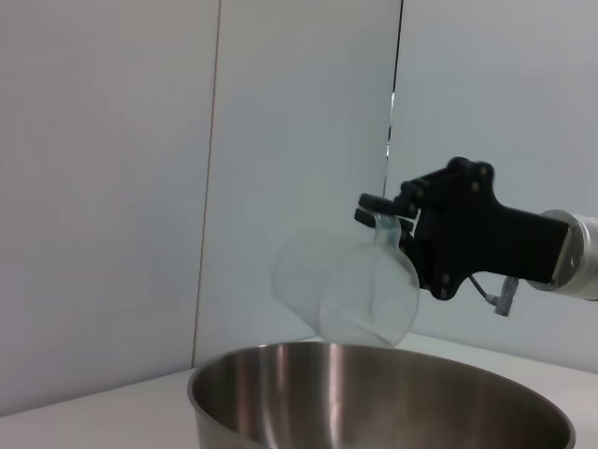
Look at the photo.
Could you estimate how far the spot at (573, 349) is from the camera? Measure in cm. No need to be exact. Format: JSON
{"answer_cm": 79}

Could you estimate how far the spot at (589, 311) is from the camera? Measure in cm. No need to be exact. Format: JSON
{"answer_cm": 78}

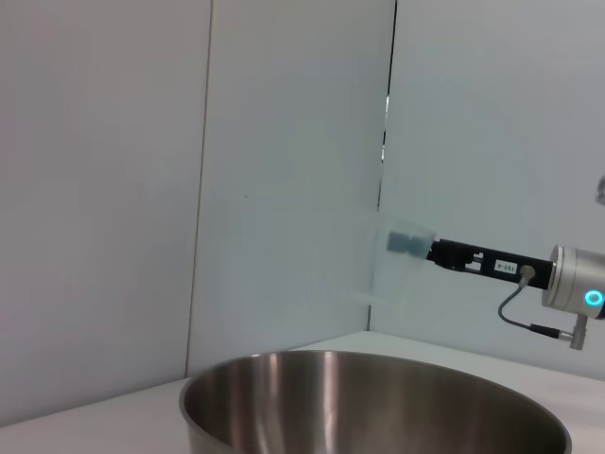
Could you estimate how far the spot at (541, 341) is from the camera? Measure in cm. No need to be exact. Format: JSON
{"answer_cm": 82}

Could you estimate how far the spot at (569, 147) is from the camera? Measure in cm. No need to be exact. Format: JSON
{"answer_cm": 79}

